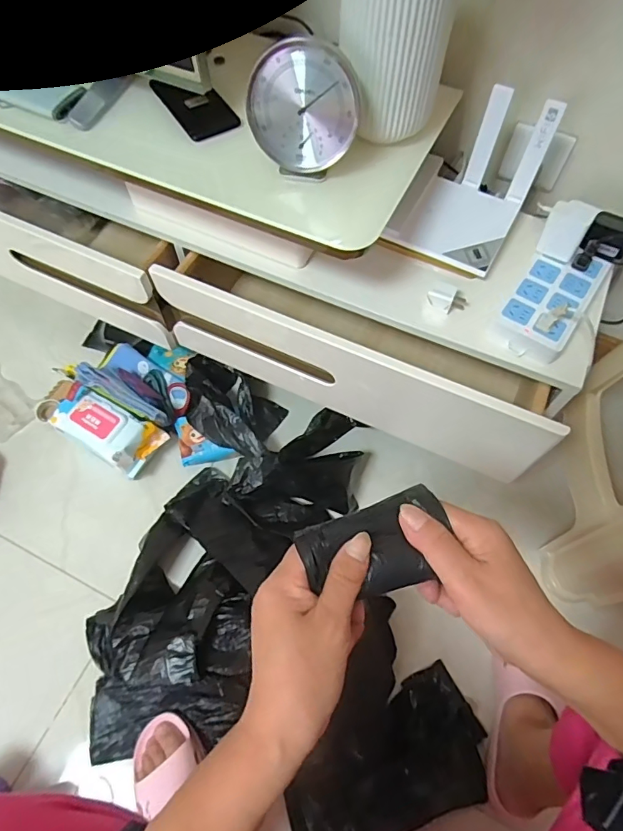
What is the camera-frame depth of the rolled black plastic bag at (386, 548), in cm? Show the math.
Edges: (307, 581), (450, 524)
Actual size across the view: about 9.7 cm
Size in the image = sqrt((450 - 307)^2 + (581 - 524)^2) = 154 px
Focal length: about 480 px
Depth = focal length * actual size / size in the image = 480 * 9.7 / 154 = 30.2 cm
